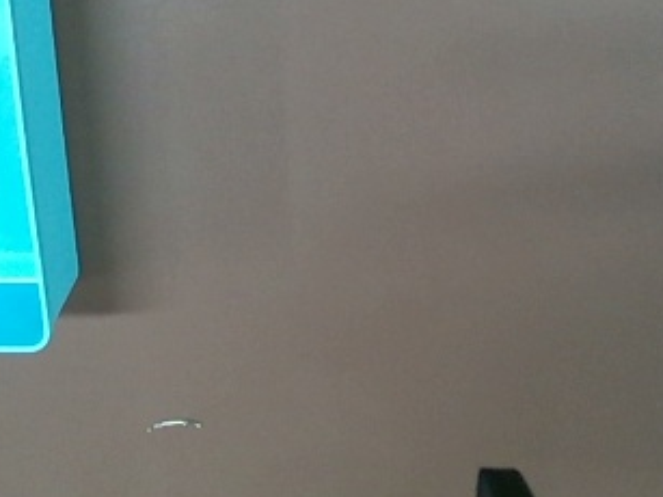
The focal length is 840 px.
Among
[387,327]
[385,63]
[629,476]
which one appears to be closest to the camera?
[385,63]

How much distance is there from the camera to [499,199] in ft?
1.991

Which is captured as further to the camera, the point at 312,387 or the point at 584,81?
the point at 312,387

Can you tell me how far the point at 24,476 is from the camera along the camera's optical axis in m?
0.679

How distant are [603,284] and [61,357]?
0.414m

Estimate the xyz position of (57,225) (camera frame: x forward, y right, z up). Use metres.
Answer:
(0.564, -0.189, 0.016)

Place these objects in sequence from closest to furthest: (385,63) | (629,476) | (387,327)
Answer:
(385,63), (387,327), (629,476)

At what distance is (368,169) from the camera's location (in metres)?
0.599

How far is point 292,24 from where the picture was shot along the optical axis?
566mm

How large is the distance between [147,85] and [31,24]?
0.092 meters

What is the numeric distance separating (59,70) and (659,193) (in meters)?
0.434

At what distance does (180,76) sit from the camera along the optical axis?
0.577 meters

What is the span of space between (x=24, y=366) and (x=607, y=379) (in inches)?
17.67

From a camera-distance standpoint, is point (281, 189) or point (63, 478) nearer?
point (281, 189)

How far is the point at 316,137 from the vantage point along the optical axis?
591 millimetres

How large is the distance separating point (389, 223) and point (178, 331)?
0.181 metres

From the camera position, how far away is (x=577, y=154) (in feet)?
1.957

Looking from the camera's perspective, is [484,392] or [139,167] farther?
[484,392]

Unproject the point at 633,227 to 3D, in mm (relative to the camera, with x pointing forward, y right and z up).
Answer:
(614, 216, 16)

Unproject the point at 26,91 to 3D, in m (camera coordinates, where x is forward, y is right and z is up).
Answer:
(0.500, -0.188, 0.097)

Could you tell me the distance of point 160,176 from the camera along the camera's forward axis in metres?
0.599

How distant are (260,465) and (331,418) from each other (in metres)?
0.071

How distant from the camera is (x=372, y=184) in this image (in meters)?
0.603
